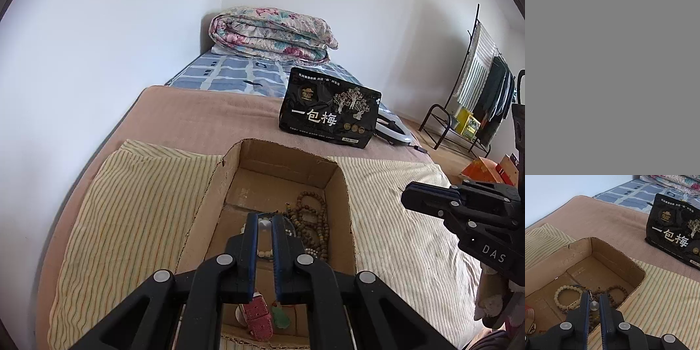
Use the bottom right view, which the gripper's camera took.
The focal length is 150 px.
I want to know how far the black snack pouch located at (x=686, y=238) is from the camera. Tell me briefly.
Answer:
14.2 inches from the camera.
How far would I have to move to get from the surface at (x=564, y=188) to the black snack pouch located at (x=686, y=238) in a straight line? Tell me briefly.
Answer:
About 20.5 inches.
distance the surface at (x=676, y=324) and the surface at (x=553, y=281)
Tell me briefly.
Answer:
Around 11.0 inches.
